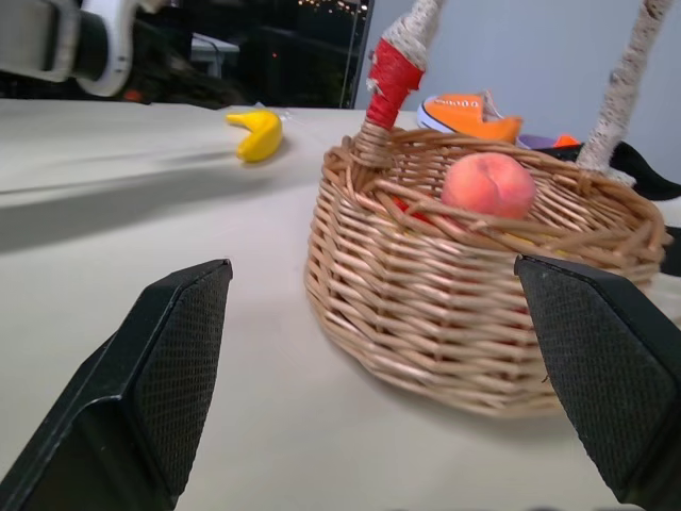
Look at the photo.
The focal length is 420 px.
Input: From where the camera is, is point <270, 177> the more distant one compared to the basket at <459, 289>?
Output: Yes
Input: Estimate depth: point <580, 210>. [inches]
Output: 11.2 inches
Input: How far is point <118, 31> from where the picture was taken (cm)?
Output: 29.5 centimetres
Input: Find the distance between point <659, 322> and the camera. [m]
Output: 0.066 metres
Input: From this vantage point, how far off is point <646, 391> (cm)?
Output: 6.1 centimetres
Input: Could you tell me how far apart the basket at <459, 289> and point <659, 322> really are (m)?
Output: 0.106 metres
